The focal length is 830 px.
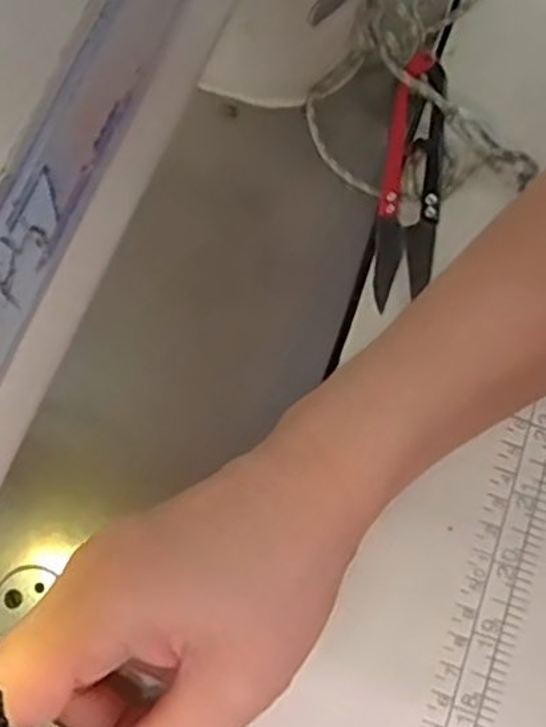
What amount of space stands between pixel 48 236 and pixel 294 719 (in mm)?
215

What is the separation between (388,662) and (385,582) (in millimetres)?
27

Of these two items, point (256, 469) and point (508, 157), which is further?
point (508, 157)

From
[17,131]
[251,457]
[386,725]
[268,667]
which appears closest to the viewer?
[17,131]

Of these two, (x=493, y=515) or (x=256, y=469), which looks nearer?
(x=256, y=469)

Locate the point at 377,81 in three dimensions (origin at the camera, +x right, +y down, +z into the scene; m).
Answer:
(0.044, -0.120, 0.355)

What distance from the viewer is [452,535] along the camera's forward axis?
0.297m

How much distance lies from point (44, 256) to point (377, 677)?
8.44 inches

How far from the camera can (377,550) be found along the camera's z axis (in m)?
0.296

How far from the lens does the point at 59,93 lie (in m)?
0.118

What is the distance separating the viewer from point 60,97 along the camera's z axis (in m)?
0.118

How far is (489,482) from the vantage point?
11.91 inches

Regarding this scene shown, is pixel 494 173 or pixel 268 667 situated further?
pixel 494 173

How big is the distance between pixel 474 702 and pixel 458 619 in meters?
0.028

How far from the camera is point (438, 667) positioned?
0.285 metres

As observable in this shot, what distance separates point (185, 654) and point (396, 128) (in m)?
0.217

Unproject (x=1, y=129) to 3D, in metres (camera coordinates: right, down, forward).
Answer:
(-0.036, -0.031, 0.110)

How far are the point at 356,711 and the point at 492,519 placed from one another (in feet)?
0.271

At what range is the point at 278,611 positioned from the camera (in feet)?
0.759

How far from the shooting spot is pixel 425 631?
28.9 cm

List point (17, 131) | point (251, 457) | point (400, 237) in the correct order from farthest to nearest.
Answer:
point (400, 237), point (251, 457), point (17, 131)

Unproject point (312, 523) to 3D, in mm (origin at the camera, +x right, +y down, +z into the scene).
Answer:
(12, 47, 242)

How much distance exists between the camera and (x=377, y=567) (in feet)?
0.964
